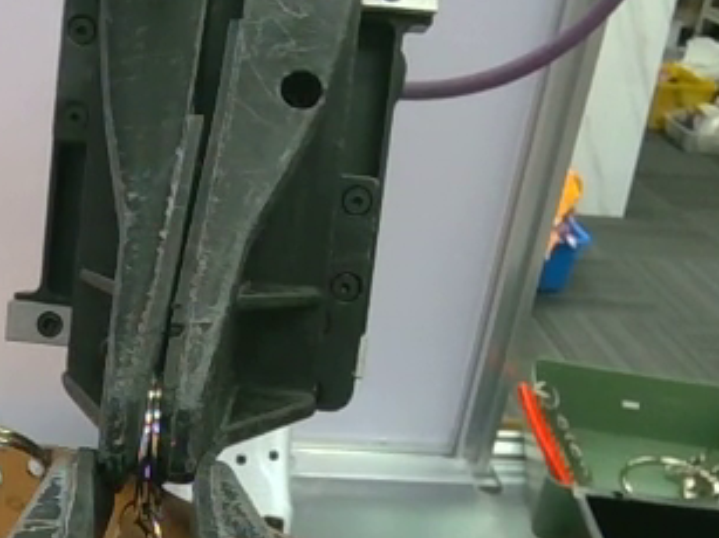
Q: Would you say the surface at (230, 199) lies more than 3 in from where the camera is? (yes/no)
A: yes
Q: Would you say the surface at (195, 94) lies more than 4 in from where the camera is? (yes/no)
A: yes
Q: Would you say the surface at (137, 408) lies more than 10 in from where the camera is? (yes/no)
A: no
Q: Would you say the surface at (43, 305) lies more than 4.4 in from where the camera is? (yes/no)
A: yes
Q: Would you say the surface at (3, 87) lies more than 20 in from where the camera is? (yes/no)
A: yes
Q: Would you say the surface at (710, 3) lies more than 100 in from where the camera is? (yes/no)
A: yes
